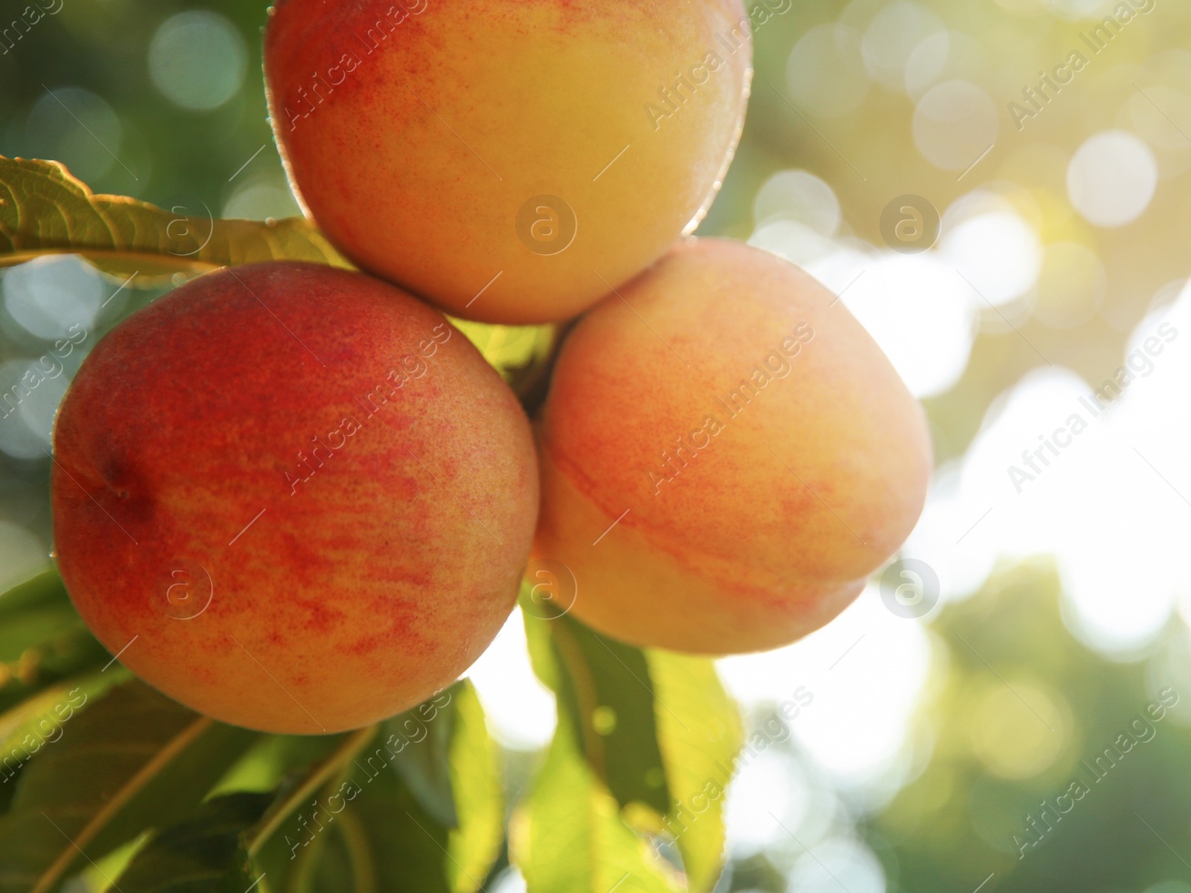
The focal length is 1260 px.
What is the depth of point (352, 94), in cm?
18.6
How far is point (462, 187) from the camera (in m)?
0.190
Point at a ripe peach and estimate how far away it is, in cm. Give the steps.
Pixel: (291, 499)
Endpoints: (55, 424), (519, 569)
Apparent size = sqrt((519 - 55)^2 + (569 - 424)^2) = 486 px
Real size: about 7.0 cm
Depth = focal length * real size / apparent size = 1260 * 7.0 / 486 = 18.1 cm
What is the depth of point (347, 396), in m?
0.181
